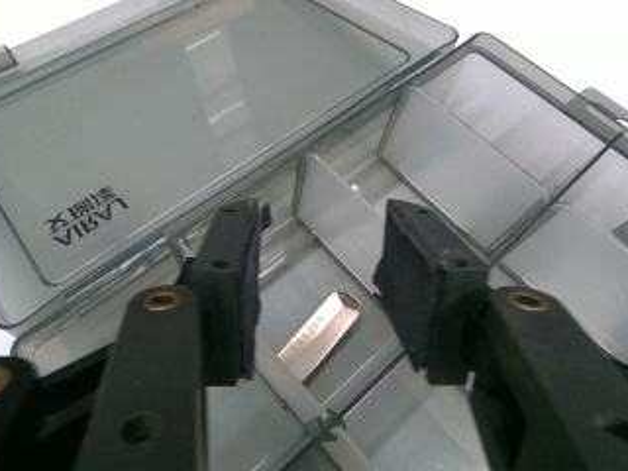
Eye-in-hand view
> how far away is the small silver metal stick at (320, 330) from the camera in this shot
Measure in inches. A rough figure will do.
around 6 inches
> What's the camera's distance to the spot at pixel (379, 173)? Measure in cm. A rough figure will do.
around 18 centimeters
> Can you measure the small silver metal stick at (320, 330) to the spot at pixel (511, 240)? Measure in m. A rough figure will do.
around 0.07 meters
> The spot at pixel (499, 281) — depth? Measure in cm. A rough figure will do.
around 17 centimeters
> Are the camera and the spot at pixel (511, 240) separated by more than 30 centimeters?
no
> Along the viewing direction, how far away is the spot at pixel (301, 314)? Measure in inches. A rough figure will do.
around 6 inches
